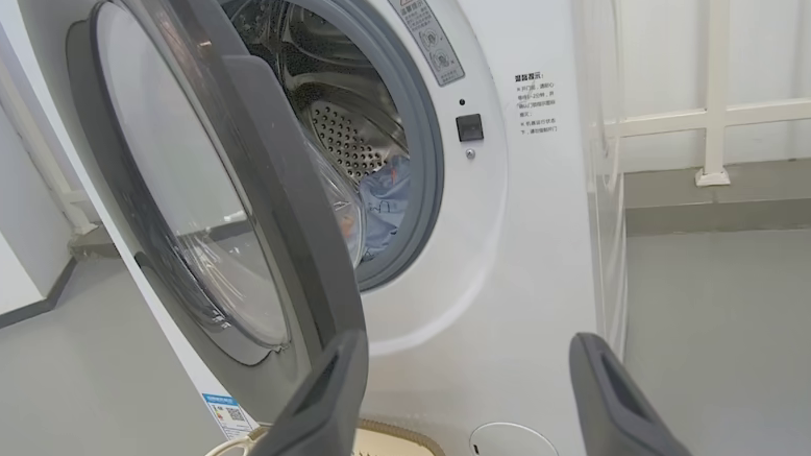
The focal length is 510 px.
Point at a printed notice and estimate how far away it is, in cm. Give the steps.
Location: (534, 89)
Edges: (533, 72), (539, 133)
Apparent span = √((539 − 533)² + (133 − 72)²) = 61 px
True span ≈ 4.5 cm
Distance from the camera = focal length × true span / apparent span = 510 × 4.5 / 61 = 37.6 cm
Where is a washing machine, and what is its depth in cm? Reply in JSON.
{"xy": [279, 118], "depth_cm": 24.5}
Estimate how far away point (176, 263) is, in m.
0.57
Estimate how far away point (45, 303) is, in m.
1.52
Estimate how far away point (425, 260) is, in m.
0.52
